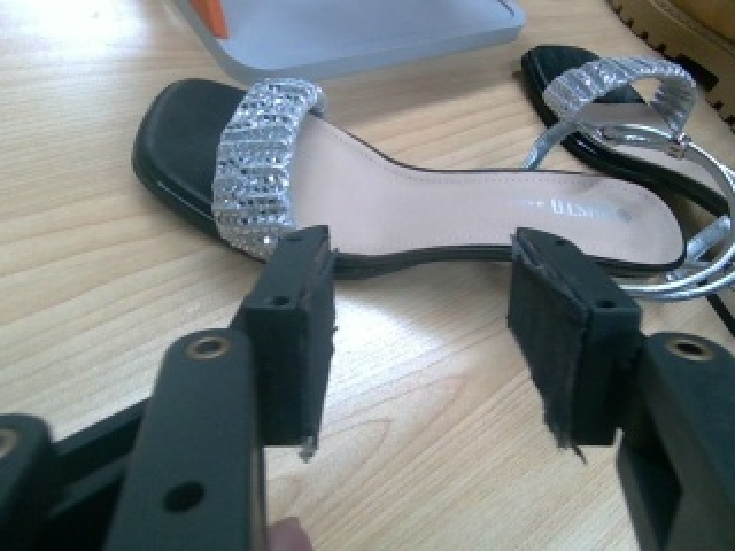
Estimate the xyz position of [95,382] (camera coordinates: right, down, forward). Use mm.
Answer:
(-92, 36, 173)

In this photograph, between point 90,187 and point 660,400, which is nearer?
point 660,400

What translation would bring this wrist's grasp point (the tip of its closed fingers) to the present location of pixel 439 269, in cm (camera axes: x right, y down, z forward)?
(2.5, 0.2, 12.8)

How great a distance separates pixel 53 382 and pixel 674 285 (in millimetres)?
254

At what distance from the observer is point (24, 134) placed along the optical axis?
0.720 ft

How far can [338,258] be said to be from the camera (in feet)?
0.68

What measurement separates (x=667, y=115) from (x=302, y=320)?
0.35 m

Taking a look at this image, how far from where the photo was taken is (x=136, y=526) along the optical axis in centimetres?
4.9

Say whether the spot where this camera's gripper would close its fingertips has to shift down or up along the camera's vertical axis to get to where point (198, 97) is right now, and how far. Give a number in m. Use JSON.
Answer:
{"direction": "up", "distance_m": 0.077}

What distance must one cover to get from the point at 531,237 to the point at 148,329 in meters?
0.14

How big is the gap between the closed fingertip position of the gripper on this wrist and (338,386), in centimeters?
10.0

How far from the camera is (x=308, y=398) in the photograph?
84mm

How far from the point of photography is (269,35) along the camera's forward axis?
28.4 centimetres

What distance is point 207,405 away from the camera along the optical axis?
0.07m

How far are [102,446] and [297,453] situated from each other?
11.5 centimetres

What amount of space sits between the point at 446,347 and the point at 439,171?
0.09 metres

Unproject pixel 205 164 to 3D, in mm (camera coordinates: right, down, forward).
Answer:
(-67, -47, 211)

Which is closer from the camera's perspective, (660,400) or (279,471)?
(660,400)

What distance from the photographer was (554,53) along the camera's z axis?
33.4cm

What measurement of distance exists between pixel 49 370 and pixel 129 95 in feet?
0.46

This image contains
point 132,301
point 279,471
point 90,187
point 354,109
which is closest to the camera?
point 279,471

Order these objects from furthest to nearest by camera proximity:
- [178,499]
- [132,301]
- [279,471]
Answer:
[132,301] → [279,471] → [178,499]

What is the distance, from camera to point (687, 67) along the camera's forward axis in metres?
0.41

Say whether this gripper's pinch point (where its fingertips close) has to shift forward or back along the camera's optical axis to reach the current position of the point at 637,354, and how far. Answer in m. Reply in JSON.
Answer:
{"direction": "back", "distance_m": 0.032}

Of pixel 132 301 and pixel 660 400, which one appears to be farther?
pixel 132 301

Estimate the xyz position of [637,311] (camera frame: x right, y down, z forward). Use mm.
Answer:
(42, 5, 75)

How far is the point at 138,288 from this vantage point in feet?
0.64
